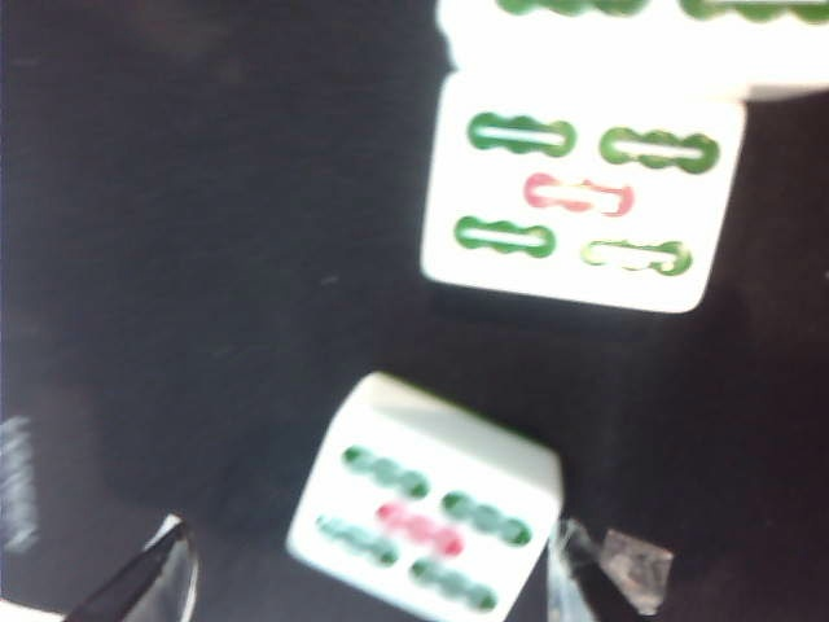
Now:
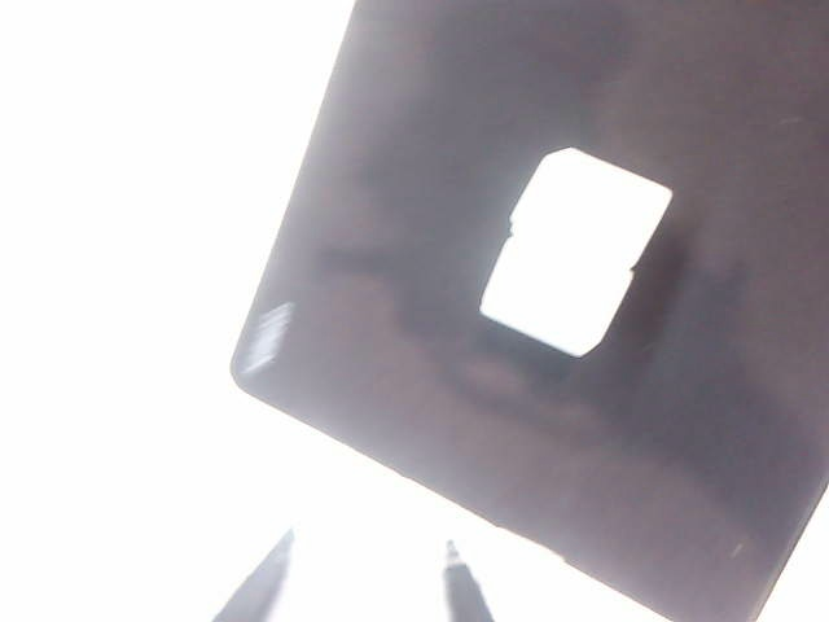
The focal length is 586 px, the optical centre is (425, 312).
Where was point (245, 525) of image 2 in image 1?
out of view
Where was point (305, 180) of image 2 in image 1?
out of view
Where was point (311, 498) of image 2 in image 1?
out of view
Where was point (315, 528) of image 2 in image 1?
out of view
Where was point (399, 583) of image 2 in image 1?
out of view
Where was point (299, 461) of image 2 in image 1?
out of view
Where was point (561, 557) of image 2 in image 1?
out of view
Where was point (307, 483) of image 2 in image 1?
out of view
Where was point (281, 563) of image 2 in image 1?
on the gripper
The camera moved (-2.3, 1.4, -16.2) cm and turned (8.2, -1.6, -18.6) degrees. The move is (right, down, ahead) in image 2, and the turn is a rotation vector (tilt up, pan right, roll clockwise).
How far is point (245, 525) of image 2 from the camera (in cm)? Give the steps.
In image 1: out of view, so can't triangulate
Estimated depth ≈ 32.8 cm
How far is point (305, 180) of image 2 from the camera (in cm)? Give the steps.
In image 1: out of view, so can't triangulate
Estimated depth ≈ 29.9 cm
